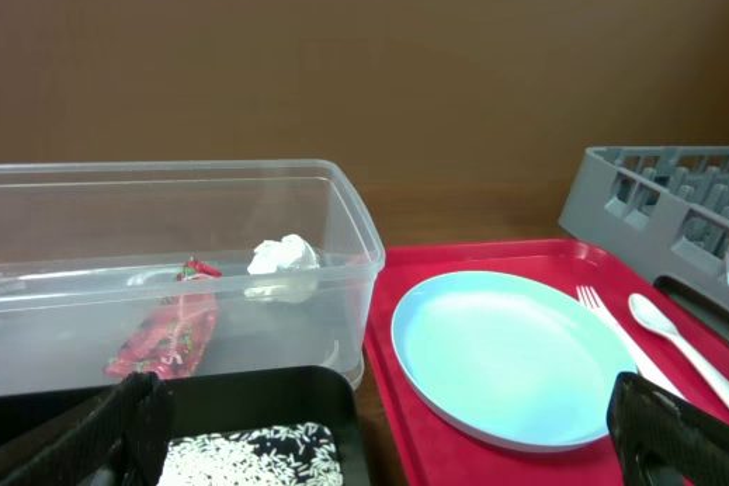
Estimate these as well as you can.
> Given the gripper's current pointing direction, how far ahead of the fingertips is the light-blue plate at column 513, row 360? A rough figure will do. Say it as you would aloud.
Two hundred four millimetres.
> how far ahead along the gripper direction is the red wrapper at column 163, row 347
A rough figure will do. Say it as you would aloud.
One hundred twenty-nine millimetres.
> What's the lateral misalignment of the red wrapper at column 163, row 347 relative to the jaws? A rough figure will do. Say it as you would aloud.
One hundred twenty-seven millimetres left.
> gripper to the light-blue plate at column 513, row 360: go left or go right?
Right.
